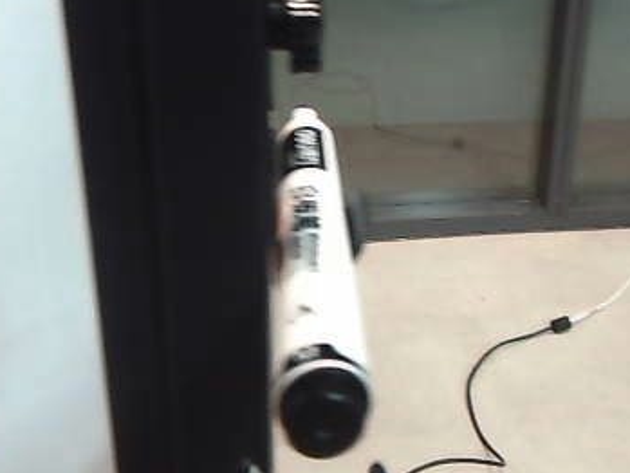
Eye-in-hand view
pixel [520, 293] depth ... 1.75 metres
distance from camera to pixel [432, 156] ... 1.89 metres
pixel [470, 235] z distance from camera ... 1.96 metres
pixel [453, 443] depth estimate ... 1.39 metres
